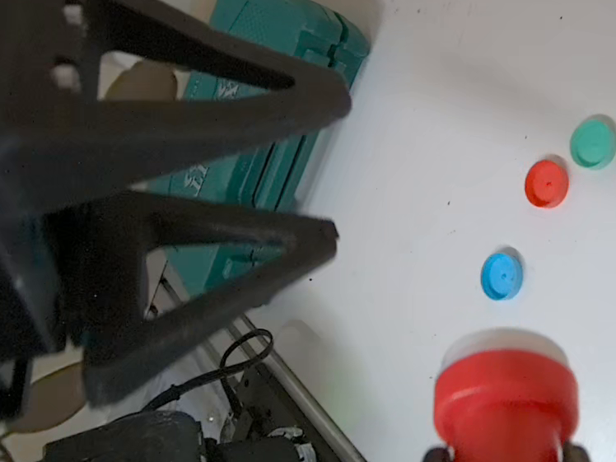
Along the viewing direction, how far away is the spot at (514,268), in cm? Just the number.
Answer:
30.2
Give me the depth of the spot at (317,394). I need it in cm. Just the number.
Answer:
44.1
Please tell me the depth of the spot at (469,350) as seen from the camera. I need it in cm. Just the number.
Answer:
9.6
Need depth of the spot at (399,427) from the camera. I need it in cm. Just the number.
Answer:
36.7
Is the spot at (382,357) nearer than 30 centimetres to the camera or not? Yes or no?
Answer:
no
